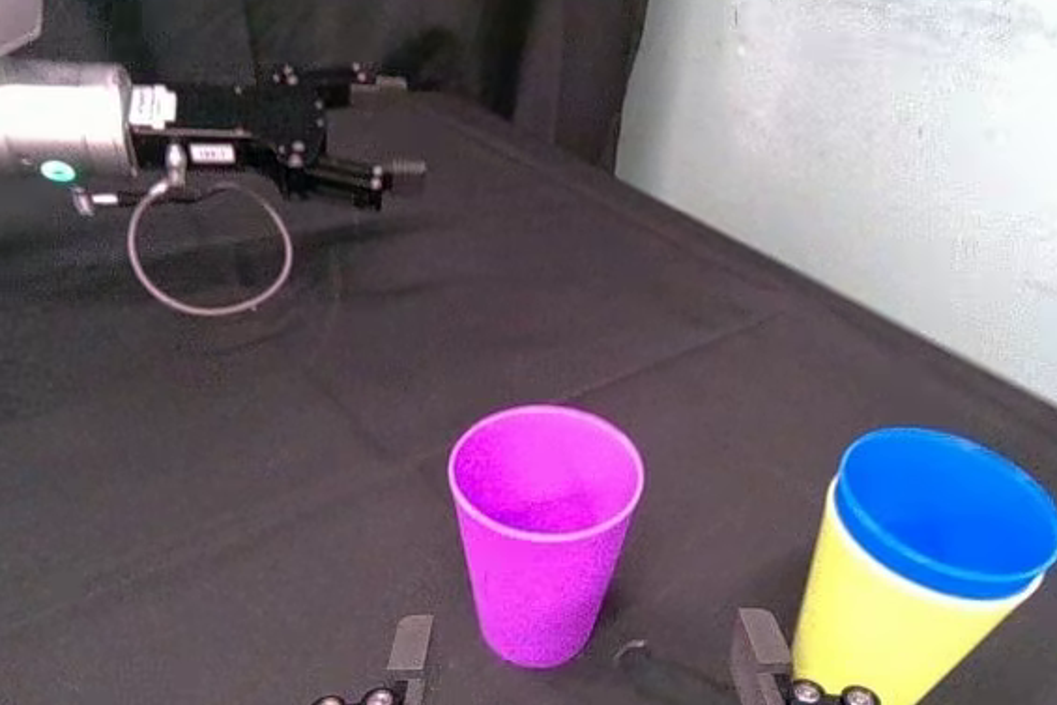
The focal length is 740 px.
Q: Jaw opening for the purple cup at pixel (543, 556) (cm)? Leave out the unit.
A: 5.8
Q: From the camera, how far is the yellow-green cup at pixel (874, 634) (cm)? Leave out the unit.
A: 22.6
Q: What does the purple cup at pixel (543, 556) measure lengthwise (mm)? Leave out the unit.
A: 94
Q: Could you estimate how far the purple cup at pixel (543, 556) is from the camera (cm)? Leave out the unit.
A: 22.2
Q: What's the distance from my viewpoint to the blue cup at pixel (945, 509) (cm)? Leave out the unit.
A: 25.0
